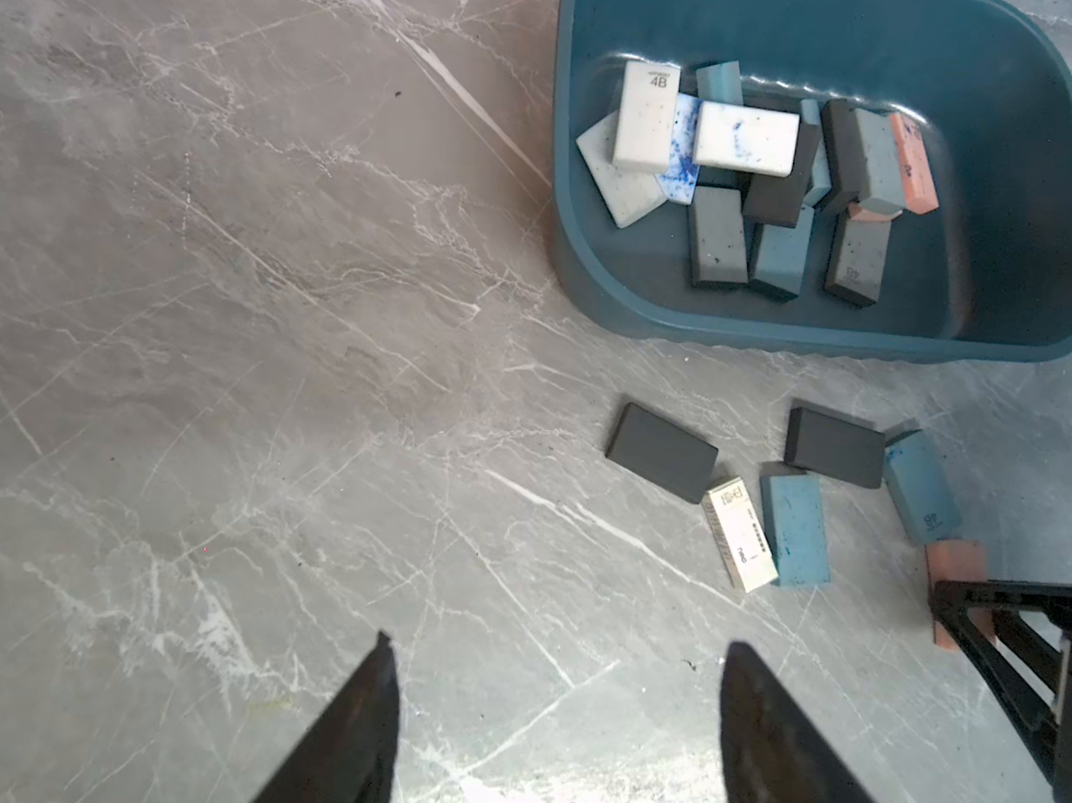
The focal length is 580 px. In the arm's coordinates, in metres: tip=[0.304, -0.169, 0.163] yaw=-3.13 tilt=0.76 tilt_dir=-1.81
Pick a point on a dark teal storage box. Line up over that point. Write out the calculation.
Dark teal storage box: at (996, 275)
Going straight down, the gripper lands at: (483, 578)
Offset right in the image: about 0.250 m
Offset up in the image: about 0.132 m
Image right, in the arm's axes = (cos(yaw), sin(yaw)) = (cos(-3.13), sin(-3.13)) = (-1.000, -0.012)
Image up, in the arm's axes = (-sin(yaw), cos(yaw)) = (0.012, -1.000)
Move = offset right * image right + offset up * image up = 0.250 * (-1.000, -0.012) + 0.132 * (0.012, -1.000) = (-0.248, -0.135) m
Target = tip + move = (0.304, -0.169) + (-0.248, -0.135) = (0.056, -0.304) m
Distance to move = sqrt((-0.248)^2 + (-0.135)^2) = 0.282 m
Already lined up (within 0.02 m)? 0.282 >= 0.02, so no
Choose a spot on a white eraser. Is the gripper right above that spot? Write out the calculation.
White eraser: at (748, 137)
Going straight down, the gripper lands at: (483, 578)
Offset right in the image: about 0.108 m
Offset up in the image: about 0.177 m
Image right, in the arm's axes = (cos(yaw), sin(yaw)) = (cos(-3.13), sin(-3.13)) = (-1.000, -0.012)
Image up, in the arm's axes = (-sin(yaw), cos(yaw)) = (0.012, -1.000)
Move = offset right * image right + offset up * image up = 0.108 * (-1.000, -0.012) + 0.177 * (0.012, -1.000) = (-0.106, -0.178) m
Target = tip + move = (0.304, -0.169) + (-0.106, -0.178) = (0.198, -0.347) m
Distance to move = sqrt((-0.106)^2 + (-0.178)^2) = 0.207 m
Lined up (within 0.02 m)? 0.207 >= 0.02, so no
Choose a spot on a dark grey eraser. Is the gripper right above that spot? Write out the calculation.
Dark grey eraser: at (655, 448)
Going straight down, the gripper lands at: (483, 578)
Offset right in the image: about 0.071 m
Offset up in the image: about 0.049 m
Image right, in the arm's axes = (cos(yaw), sin(yaw)) = (cos(-3.13), sin(-3.13)) = (-1.000, -0.012)
Image up, in the arm's axes = (-sin(yaw), cos(yaw)) = (0.012, -1.000)
Move = offset right * image right + offset up * image up = 0.071 * (-1.000, -0.012) + 0.049 * (0.012, -1.000) = (-0.070, -0.050) m
Target = tip + move = (0.304, -0.169) + (-0.070, -0.050) = (0.234, -0.219) m
Distance to move = sqrt((-0.070)^2 + (-0.050)^2) = 0.086 m
Lined up (within 0.02 m)? 0.086 >= 0.02, so no
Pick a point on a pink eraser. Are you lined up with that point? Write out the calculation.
Pink eraser: at (909, 141)
Going straight down, the gripper lands at: (483, 578)
Offset right in the image: about 0.201 m
Offset up in the image: about 0.192 m
Image right, in the arm's axes = (cos(yaw), sin(yaw)) = (cos(-3.13), sin(-3.13)) = (-1.000, -0.012)
Image up, in the arm's axes = (-sin(yaw), cos(yaw)) = (0.012, -1.000)
Move = offset right * image right + offset up * image up = 0.201 * (-1.000, -0.012) + 0.192 * (0.012, -1.000) = (-0.199, -0.194) m
Target = tip + move = (0.304, -0.169) + (-0.199, -0.194) = (0.105, -0.363) m
Distance to move = sqrt((-0.199)^2 + (-0.194)^2) = 0.278 m
Lined up (within 0.02 m)? 0.278 >= 0.02, so no
